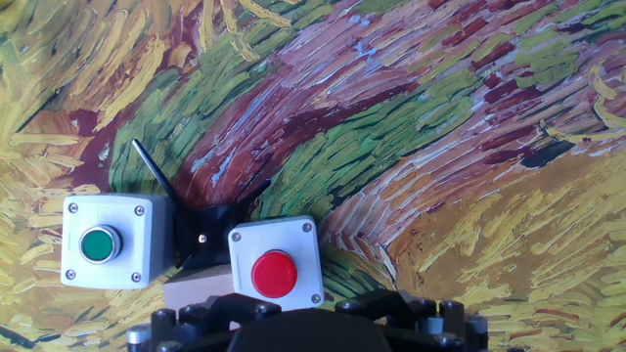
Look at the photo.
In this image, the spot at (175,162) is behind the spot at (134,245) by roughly 73 mm.
